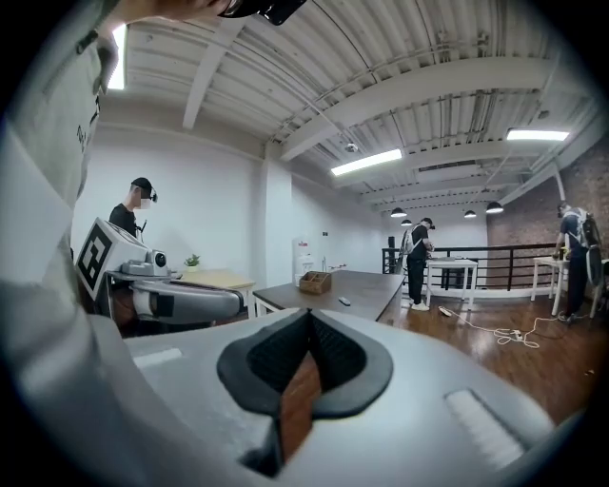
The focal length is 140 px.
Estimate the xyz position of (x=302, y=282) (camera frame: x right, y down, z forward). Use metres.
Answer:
(-0.033, 0.315, 1.061)

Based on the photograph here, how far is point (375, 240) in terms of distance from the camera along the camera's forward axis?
6.29m

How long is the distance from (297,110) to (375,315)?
101.30 inches

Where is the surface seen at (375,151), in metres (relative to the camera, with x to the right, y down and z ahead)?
(1.439, -1.857, 2.564)

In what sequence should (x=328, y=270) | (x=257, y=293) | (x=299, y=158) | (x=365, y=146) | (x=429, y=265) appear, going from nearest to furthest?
(x=257, y=293)
(x=429, y=265)
(x=365, y=146)
(x=299, y=158)
(x=328, y=270)

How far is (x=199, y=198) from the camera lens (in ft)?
5.68

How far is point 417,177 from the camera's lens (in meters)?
2.91

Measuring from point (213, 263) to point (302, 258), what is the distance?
1.55 metres

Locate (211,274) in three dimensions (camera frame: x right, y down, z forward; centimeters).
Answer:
(-111.2, 40.0, 148.8)

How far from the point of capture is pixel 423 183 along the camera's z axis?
3694mm

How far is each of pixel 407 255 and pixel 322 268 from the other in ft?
6.64

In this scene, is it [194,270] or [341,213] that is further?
[341,213]

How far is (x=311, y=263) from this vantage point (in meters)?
2.85

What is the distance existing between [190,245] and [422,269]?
349.4 centimetres

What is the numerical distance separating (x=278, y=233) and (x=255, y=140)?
1.75 meters

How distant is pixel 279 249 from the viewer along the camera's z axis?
7.965 ft

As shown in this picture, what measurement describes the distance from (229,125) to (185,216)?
1639mm

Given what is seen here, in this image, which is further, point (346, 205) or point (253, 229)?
point (346, 205)

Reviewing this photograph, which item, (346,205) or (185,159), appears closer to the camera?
(185,159)

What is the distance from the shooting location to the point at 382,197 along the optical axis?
4.75 metres

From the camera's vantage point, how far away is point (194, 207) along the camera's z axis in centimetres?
169.1

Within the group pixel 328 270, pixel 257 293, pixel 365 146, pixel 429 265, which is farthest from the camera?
pixel 328 270

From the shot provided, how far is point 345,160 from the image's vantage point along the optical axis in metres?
3.05
